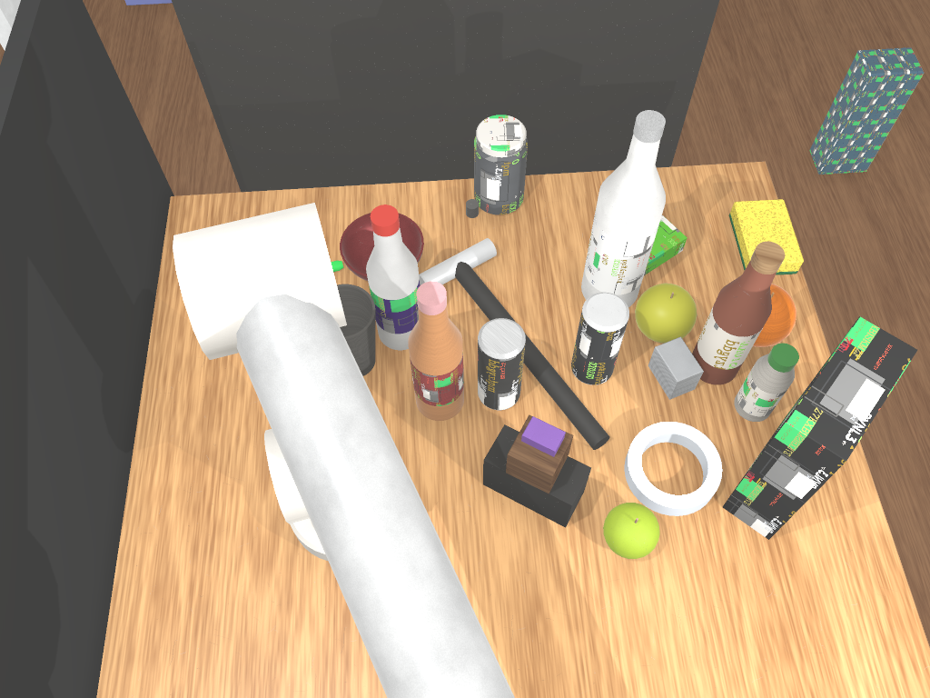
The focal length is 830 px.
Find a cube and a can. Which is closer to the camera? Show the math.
Cube: at (536, 462), depth ≈ 84.8 cm
Can: at (599, 337), depth ≈ 93.3 cm
Depths: 84.8 < 93.3
Closer to the camera: cube
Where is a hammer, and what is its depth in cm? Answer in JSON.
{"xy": [532, 355], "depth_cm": 102.7}
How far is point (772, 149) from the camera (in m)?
2.507
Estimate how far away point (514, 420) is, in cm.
101.0
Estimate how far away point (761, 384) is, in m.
0.939
